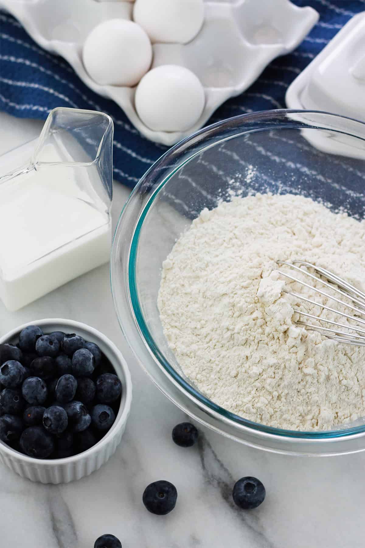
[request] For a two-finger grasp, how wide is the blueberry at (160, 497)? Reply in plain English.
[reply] Just about 18 mm.
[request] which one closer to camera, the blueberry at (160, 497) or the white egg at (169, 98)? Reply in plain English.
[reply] The blueberry is nearer the lens.
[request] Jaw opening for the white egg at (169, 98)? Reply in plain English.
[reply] That'd be about 42 mm.
